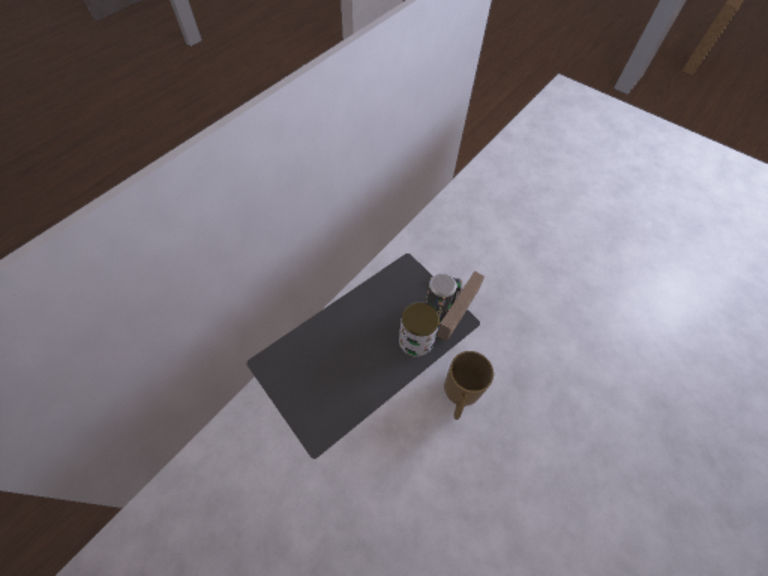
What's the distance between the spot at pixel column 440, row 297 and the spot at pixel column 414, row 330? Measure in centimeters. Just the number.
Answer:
8
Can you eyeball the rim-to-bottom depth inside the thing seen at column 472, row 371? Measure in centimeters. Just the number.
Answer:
9
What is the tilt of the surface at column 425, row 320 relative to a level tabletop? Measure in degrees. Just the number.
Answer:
0
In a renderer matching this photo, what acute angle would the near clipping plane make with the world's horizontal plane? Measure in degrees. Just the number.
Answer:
31
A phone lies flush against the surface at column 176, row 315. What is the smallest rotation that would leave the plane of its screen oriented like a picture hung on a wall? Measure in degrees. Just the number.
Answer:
0
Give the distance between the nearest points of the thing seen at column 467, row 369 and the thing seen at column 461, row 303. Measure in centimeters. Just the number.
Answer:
6
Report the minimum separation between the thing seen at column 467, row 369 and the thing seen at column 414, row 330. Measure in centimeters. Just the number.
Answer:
6
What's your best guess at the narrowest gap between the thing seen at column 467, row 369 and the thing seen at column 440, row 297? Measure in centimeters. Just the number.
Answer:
10
